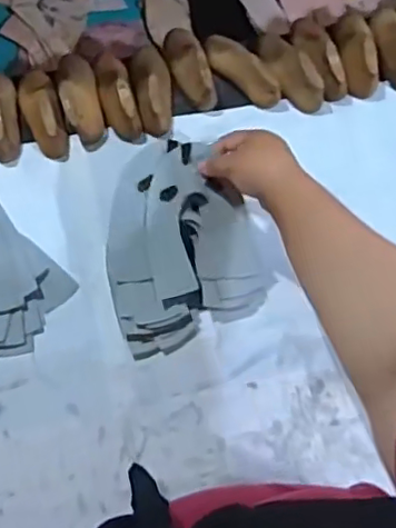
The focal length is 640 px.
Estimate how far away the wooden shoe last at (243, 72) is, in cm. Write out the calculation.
Edge pixels: (206, 40), (280, 101)
True size ≈ 13.1 cm
Size in pixels = √((280 − 206)² + (101 − 40)²) = 96 px
Depth = focal length × true size / size in pixels = 640 × 13.1 / 96 = 87.3 cm
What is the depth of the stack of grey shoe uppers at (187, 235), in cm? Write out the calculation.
Edge pixels: (159, 141), (227, 320)
True size ≈ 22.2 cm
Size in pixels = √((227 − 159)² + (320 − 141)²) = 191 px
Depth = focal length × true size / size in pixels = 640 × 22.2 / 191 = 74.4 cm
